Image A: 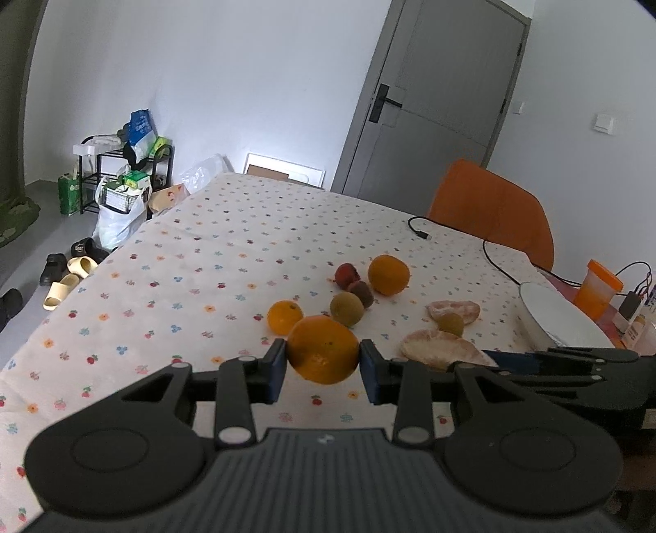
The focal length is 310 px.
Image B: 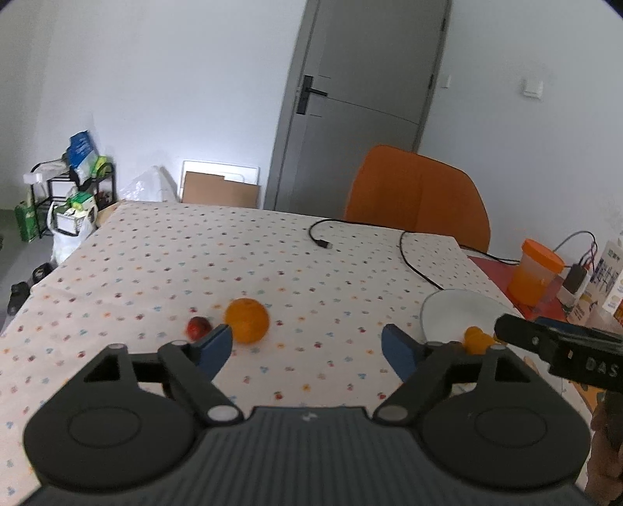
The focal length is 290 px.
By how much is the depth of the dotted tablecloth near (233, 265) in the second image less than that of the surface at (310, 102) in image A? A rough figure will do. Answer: 1.13 m.
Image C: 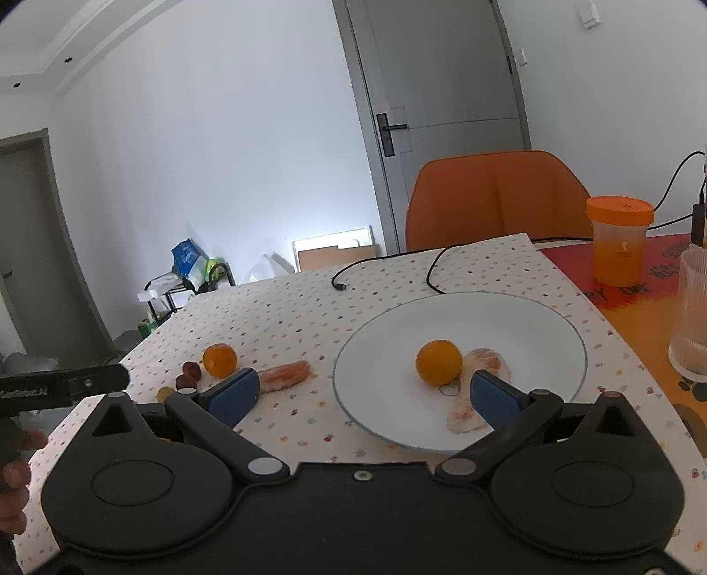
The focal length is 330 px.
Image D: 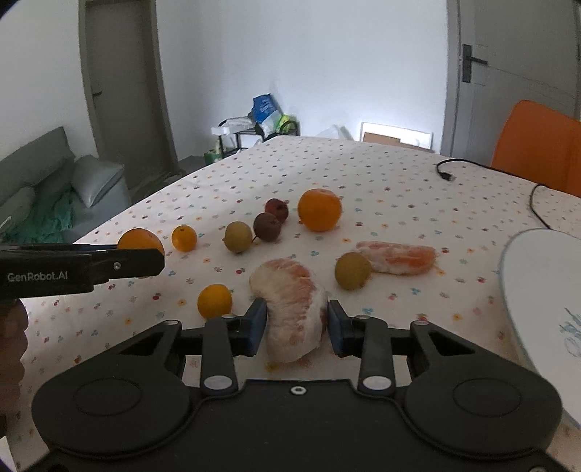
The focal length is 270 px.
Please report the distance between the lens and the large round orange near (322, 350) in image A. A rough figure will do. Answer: 0.14 m.
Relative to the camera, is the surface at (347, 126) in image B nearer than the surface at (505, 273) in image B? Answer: Nope.
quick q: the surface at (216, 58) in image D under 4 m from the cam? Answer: Yep.
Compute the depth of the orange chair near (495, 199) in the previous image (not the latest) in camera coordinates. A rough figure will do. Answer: 0.73 m.
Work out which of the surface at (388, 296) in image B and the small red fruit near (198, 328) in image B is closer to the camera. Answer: The small red fruit near (198, 328) in image B.
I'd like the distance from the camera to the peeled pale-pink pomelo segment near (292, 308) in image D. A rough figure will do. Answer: 0.13 m.
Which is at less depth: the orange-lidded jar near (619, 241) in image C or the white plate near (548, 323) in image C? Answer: The white plate.
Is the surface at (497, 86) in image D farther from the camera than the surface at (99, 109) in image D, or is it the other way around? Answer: The surface at (99, 109) in image D.
